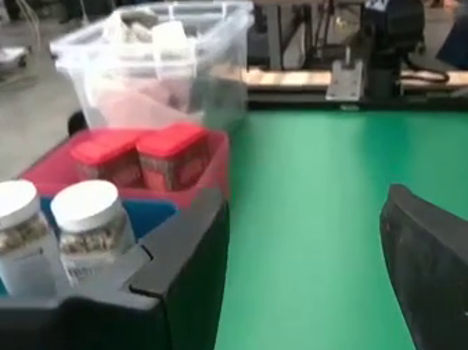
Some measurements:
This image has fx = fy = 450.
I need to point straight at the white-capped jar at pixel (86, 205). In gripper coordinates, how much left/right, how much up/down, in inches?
Go 5.3 inches left and 4.0 inches down.
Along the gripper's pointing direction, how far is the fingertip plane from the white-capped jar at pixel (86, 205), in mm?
That'd be 181 millimeters.
